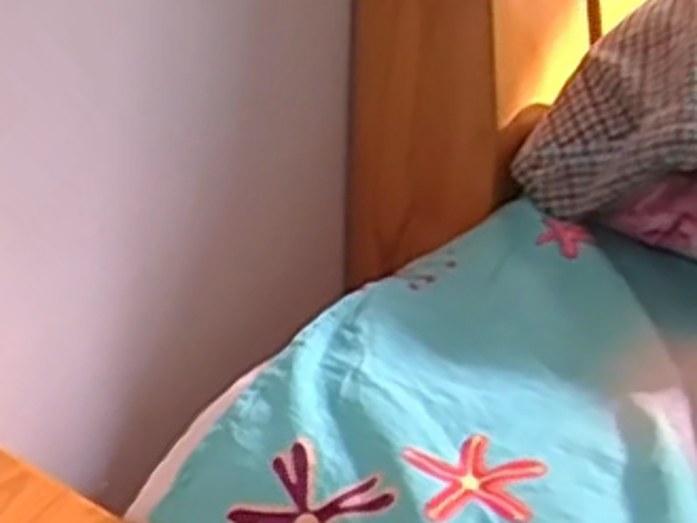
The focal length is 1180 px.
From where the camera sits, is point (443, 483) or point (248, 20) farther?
point (248, 20)

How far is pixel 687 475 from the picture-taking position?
601 millimetres

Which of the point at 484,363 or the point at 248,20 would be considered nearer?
the point at 484,363

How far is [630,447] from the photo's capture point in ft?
2.085

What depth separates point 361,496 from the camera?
24.03 inches

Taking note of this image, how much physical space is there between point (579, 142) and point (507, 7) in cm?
14.4

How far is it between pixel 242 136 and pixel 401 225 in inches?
6.04

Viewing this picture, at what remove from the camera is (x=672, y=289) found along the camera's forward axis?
813 millimetres

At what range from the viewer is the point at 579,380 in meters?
0.704

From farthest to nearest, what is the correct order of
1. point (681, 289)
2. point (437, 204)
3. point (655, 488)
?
point (437, 204) > point (681, 289) > point (655, 488)

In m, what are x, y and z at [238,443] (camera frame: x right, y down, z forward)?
(-0.061, 0.101, 0.653)

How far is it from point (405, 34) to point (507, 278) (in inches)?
7.86

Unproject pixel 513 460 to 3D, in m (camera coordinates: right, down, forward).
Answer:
(0.083, 0.102, 0.620)

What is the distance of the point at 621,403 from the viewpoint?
2.237 ft

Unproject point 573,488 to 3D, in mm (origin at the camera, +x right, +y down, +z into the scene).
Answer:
(110, 112, 604)

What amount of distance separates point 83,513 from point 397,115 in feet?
1.329

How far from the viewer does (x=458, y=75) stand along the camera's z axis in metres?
0.849

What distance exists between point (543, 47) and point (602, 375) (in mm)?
329

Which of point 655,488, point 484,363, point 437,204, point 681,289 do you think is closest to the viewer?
point 655,488

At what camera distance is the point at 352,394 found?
2.190ft

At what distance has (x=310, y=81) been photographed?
90.1 cm

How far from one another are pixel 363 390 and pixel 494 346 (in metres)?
0.104

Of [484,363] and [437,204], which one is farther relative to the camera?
[437,204]
